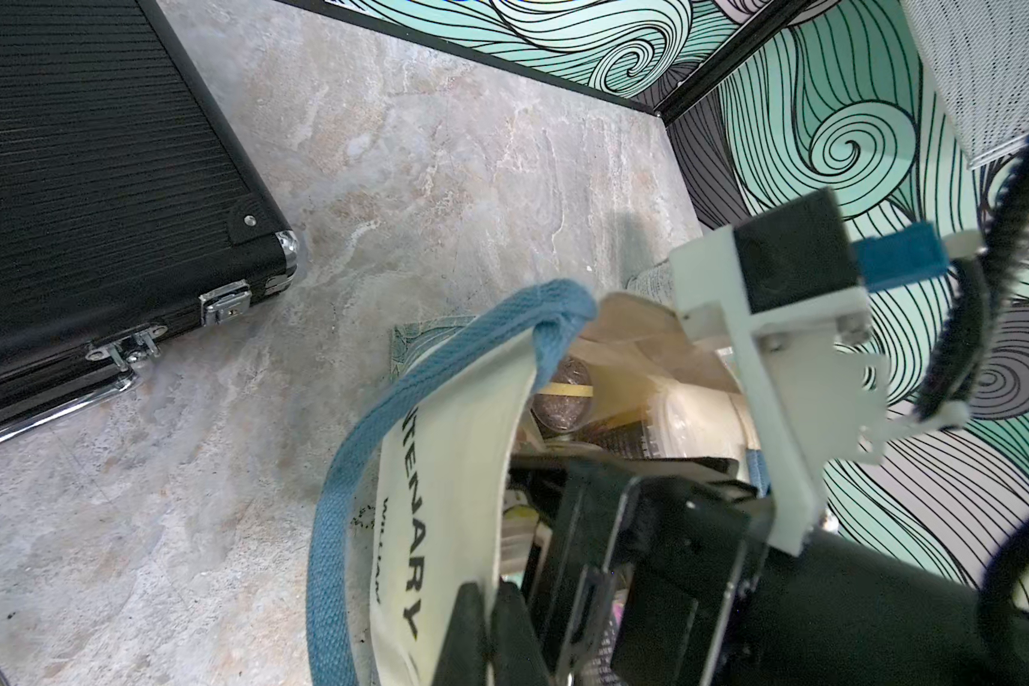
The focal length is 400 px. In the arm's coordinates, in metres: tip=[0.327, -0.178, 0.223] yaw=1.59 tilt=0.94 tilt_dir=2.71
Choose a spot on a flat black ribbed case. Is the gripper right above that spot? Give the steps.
Flat black ribbed case: pixel (72, 186)
Going straight down, the gripper lands at: (450, 585)
Error right in the image ≈ -0.149 m
Error up in the image ≈ 0.163 m
Image right, in the arm's axes = (cos(yaw), sin(yaw)) = (cos(1.59), sin(1.59)) = (-0.019, 1.000)
Image up, in the arm's axes = (-sin(yaw), cos(yaw)) = (-1.000, -0.019)
Move = error right × image right + error up × image up = -0.149 × (-0.019, 1.000) + 0.163 × (-1.000, -0.019) = (-0.160, -0.152) m
Goal = tip + move = (0.327, -0.178) + (-0.160, -0.152) = (0.167, -0.330) m
Length of the move = √((-0.160)² + (-0.152)²) = 0.221 m
Lined up (within 0.02 m)? 0.221 ≥ 0.02, so no
